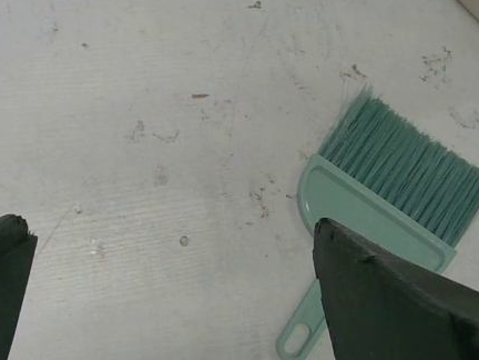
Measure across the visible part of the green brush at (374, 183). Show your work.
Physical span ≈ 12.0 cm
Edges: (322, 146), (457, 243)
Apparent span = sqrt((457 - 322)^2 + (243 - 146)^2) = 166 px
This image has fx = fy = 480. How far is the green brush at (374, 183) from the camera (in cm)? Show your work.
Distance from the camera = focal length * physical span / apparent span = 480 * 12.0 / 166 = 34.7 cm
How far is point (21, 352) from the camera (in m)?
0.313
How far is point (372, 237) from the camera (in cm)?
34.4
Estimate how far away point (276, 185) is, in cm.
35.1
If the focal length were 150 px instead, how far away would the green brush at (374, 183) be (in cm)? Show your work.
Distance from the camera = focal length * physical span / apparent span = 150 * 12.0 / 166 = 10.8 cm
